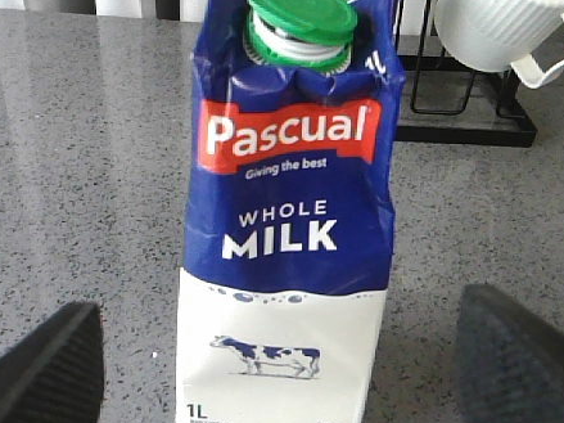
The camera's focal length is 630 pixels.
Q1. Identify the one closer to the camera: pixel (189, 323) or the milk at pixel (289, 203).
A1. the milk at pixel (289, 203)

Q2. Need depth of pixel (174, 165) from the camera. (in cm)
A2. 44cm

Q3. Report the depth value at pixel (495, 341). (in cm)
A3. 10cm

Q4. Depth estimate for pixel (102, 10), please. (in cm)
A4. 63cm

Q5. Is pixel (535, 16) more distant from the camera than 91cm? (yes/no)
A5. no

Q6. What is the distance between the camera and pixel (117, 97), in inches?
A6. 20in

